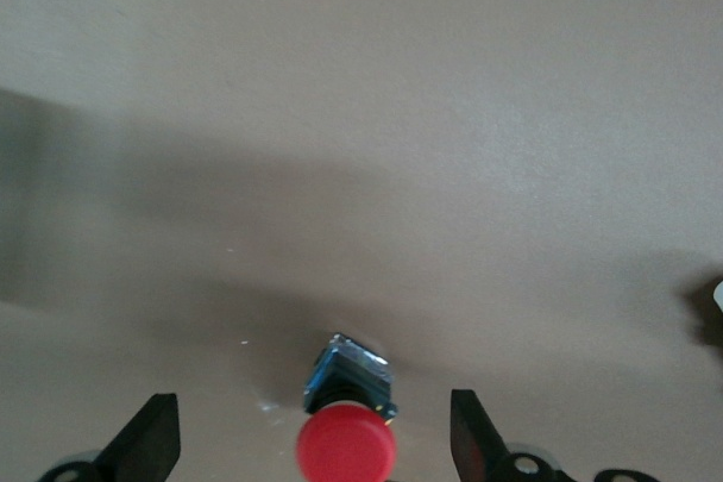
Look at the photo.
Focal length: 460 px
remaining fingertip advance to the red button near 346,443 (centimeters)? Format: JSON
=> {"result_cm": 2.0}
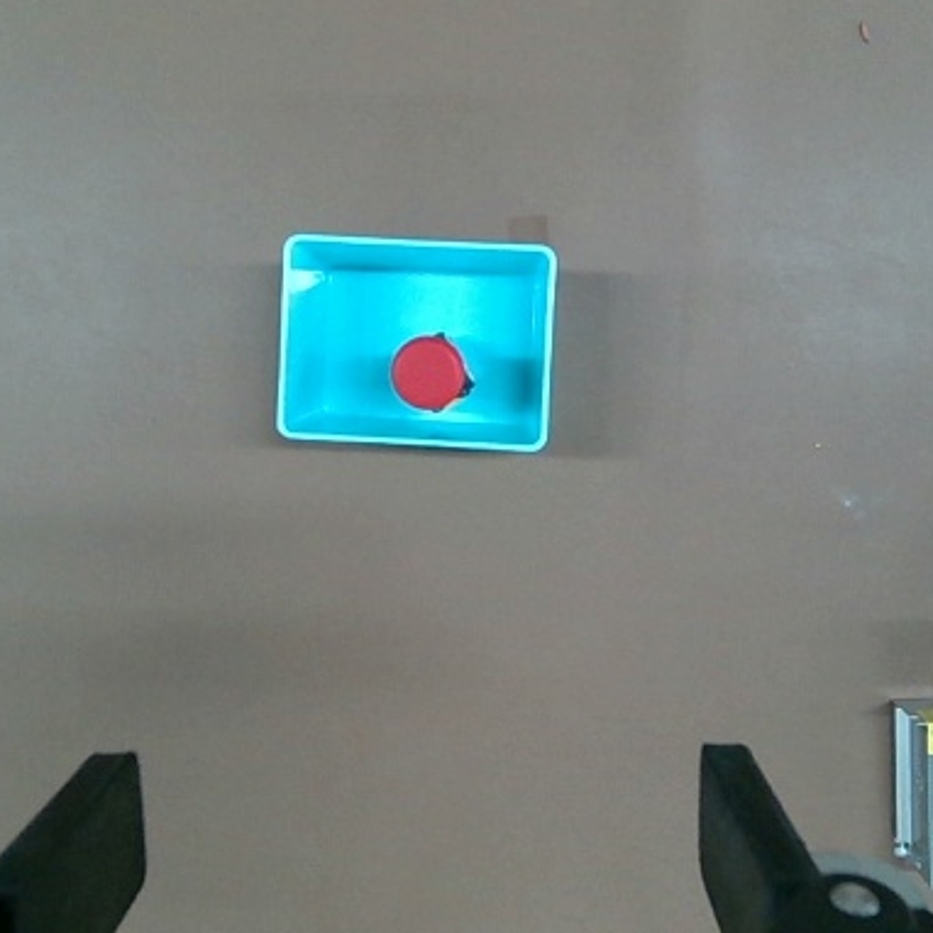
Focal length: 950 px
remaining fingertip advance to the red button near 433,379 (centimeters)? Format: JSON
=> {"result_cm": 34.0}
